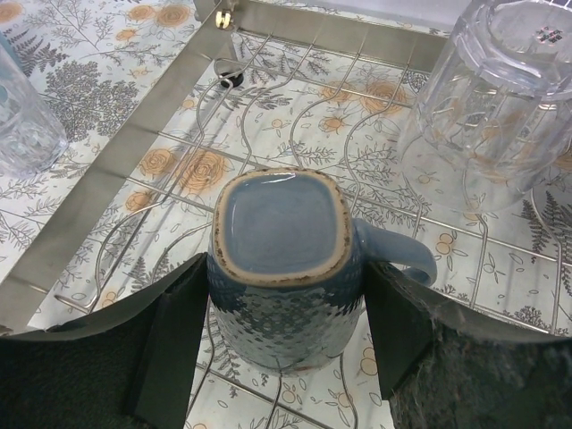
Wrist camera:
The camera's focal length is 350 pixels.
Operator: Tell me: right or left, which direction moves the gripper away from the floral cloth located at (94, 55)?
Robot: right
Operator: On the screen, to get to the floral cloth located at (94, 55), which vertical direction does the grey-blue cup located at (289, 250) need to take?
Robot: up
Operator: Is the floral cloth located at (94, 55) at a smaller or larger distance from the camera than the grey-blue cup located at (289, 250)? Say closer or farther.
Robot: farther
